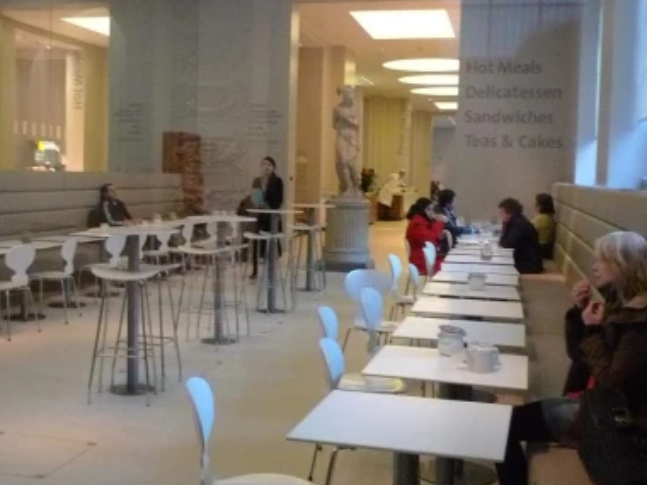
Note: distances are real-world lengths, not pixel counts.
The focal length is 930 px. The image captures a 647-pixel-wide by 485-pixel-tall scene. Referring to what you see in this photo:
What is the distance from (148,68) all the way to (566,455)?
12258 millimetres

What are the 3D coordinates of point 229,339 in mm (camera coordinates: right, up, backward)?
(-826, -844, -8084)

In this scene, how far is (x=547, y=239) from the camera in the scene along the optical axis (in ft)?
35.3

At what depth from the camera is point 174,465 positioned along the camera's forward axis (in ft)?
15.1

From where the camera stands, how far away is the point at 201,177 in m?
15.3

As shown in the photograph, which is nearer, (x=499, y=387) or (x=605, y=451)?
(x=605, y=451)

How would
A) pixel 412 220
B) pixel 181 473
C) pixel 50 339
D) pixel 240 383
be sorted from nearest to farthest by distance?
pixel 181 473 < pixel 240 383 < pixel 50 339 < pixel 412 220

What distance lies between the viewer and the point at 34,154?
11466 millimetres

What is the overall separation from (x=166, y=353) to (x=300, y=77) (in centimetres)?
1242

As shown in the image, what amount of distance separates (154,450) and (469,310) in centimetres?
192

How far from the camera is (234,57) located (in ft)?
50.2

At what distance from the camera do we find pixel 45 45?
12.0 meters

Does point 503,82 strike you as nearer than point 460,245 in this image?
No

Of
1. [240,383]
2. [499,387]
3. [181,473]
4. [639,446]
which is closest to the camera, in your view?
[639,446]

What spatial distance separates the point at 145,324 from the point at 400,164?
22.3 m

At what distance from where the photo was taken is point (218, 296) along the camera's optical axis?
803 centimetres

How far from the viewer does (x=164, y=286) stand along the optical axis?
12.1m

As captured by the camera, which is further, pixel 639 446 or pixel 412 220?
pixel 412 220

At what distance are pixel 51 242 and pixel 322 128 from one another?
967cm

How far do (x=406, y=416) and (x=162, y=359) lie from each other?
11.8ft

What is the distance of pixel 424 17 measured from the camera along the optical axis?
1721 centimetres

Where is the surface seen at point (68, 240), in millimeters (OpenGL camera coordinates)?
(-2482, 16, -8942)

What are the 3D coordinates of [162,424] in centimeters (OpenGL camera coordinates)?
(-93, -105, -535)
